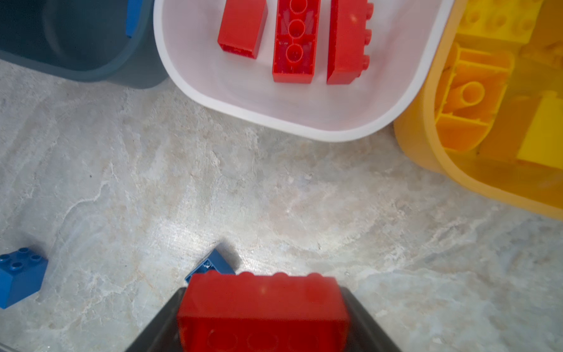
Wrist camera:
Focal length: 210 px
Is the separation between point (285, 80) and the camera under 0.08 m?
No

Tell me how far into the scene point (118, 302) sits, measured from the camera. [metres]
0.218

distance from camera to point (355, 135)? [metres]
0.126

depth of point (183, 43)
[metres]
0.146

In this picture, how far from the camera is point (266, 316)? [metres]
0.075

